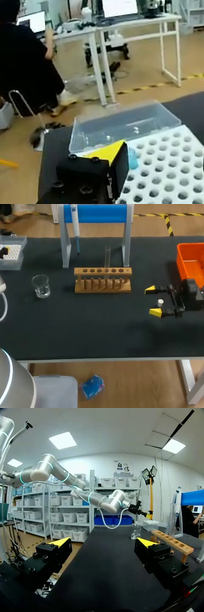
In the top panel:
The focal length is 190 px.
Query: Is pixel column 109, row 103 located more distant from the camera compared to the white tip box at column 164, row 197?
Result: yes
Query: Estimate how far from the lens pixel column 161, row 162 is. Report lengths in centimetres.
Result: 15.7 cm
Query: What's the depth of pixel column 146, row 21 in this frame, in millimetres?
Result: 1467 mm
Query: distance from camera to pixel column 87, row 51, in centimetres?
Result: 310.0 cm
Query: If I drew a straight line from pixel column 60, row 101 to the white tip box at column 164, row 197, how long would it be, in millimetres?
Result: 1808 mm
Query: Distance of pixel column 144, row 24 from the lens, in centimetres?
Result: 147.6 cm
